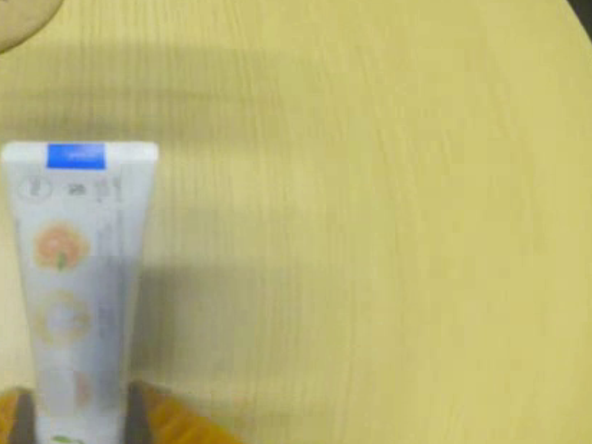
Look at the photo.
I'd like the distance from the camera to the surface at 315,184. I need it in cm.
It's roughly 17.9 cm from the lens.

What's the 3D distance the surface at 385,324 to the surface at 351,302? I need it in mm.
They're about 20 mm apart.

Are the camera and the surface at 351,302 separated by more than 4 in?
yes

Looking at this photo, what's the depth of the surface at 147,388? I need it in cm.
Roughly 13.3 cm from the viewpoint.

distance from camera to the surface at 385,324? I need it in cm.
18.2 cm, roughly.

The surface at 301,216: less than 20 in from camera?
yes

